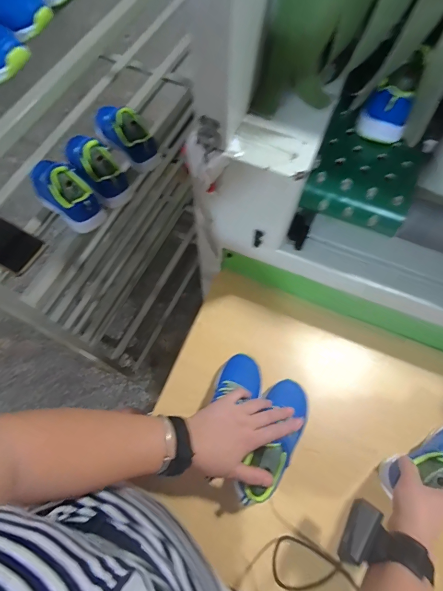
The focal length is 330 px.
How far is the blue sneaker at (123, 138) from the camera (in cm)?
62.9
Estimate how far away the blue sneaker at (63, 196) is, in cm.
57.9
